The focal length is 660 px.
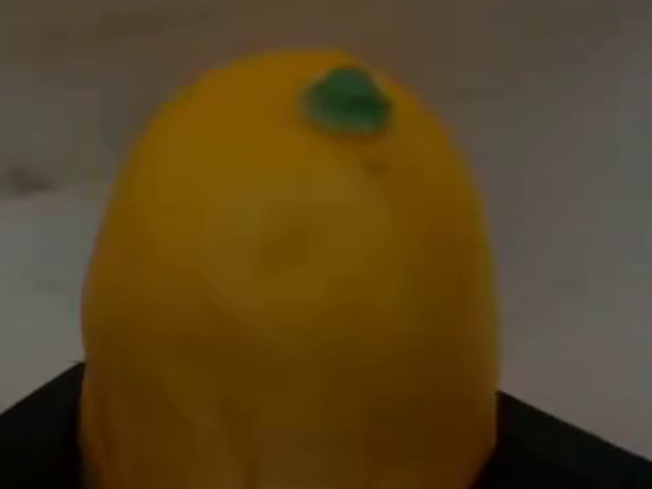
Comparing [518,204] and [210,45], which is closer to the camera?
[210,45]

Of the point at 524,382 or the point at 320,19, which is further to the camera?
the point at 524,382

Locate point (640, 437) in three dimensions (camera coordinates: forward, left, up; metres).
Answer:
(0.147, -0.063, -0.040)

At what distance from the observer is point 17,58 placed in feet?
0.29

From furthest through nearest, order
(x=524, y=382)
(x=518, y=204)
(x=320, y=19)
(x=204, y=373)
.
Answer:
(x=524, y=382)
(x=518, y=204)
(x=320, y=19)
(x=204, y=373)

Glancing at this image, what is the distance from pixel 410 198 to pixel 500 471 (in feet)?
0.12

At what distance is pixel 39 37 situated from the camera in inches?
3.45

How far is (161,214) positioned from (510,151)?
59 millimetres

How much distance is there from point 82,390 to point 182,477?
2.0 cm

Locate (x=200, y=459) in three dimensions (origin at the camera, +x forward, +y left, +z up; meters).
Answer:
(0.071, 0.014, -0.024)

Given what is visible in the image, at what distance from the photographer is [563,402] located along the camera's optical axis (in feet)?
0.46

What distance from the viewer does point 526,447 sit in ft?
0.26

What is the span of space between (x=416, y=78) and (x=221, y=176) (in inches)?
1.58

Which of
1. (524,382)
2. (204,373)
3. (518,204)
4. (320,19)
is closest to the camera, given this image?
(204,373)

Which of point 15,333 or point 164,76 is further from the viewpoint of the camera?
point 15,333

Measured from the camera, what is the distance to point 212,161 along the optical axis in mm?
70

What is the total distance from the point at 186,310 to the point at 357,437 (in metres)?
0.02

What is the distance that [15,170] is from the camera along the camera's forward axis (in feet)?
0.32

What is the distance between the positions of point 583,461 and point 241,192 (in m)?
0.05

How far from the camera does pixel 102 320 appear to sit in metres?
0.07

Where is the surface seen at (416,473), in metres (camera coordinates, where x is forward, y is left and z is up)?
(0.077, -0.010, -0.026)

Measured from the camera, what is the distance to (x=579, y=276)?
0.12m

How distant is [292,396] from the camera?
6.9 cm
